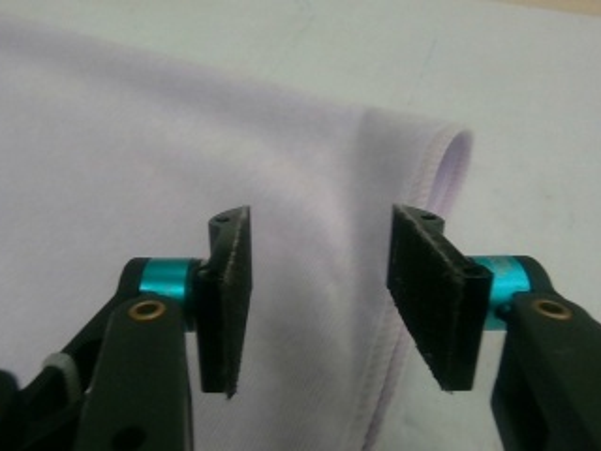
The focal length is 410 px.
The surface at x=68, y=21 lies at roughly 0.251 meters from the camera.
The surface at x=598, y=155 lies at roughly 0.174 meters from the camera.
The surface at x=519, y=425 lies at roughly 0.068 meters from the camera.
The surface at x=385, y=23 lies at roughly 0.234 meters from the camera.
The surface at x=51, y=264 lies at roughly 0.150 meters from the camera.
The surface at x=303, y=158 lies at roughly 0.177 meters from the camera.
